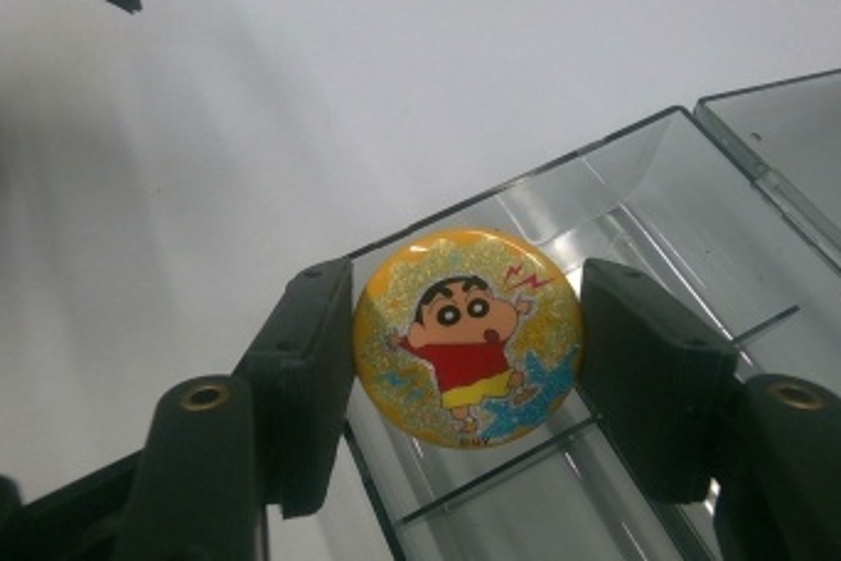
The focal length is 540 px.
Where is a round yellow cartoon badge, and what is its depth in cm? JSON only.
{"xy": [465, 321], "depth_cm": 8.3}
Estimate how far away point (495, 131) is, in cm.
21.1
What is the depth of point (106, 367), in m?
0.178
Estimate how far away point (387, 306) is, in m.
0.083
